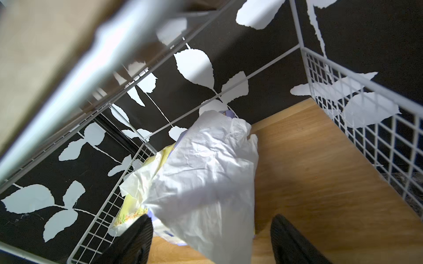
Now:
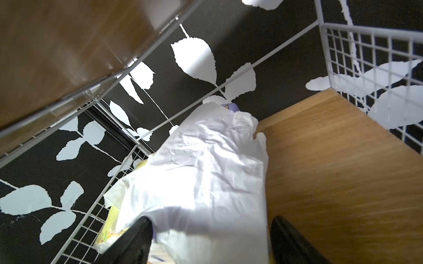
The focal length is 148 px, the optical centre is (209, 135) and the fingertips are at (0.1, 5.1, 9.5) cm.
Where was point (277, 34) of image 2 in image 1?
[266, 50]
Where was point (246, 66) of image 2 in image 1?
[241, 76]
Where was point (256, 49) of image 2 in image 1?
[249, 61]
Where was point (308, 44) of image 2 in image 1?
[292, 61]
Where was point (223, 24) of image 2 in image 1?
[221, 39]
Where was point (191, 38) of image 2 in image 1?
[192, 49]
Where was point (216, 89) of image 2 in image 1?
[215, 96]
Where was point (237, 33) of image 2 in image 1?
[233, 47]
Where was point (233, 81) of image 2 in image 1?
[230, 90]
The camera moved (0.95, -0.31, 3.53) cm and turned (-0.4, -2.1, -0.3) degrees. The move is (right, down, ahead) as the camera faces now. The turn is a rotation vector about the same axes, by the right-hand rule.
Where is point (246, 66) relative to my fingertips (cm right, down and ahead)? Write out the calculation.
Same point in image 1: (241, 76)
Lens distortion: small
With the camera's turn undone = (241, 76) rotated by (0.4, 2.1, 0.3) degrees = (247, 74)
Shift in y = 74 − 66 = 8 px, too small to triangulate
Depth by eye ≈ 25.2 cm
Right of the camera ≈ 6.4 cm
Down from the camera ≈ -11.1 cm
From the fingertips = (right, down, depth) − fingertips = (6.4, -11.1, 25.2) − (0.1, 5.1, 9.5) = (6.3, -16.2, 15.7) cm
Would closing now pinch that exact spot? no
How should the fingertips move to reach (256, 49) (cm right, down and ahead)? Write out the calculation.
Same point in image 1: (249, 61)
Lens distortion: small
With the camera's turn undone = (249, 61) rotated by (0.4, 2.1, 0.3) degrees = (255, 59)
Shift in y = 59 − 49 = 10 px
Pixels from centre = 59 − 135 = -76 px
Depth = (focal length × move down − pixels from centre × move ahead) / shift = (148 × (-0.31) − (-76) × 3.53) / 10 = (-45.88 − (-268.28)) / 10 = 222.4 / 10 = 22.2 cm
Right of the camera ≈ 7.1 cm
Down from the camera ≈ -12.0 cm
From the fingertips = (right, down, depth) − fingertips = (7.1, -12.0, 22.2) − (0.1, 5.1, 9.5) = (7.0, -17.1, 12.7) cm
Would closing now pinch that exact spot? no
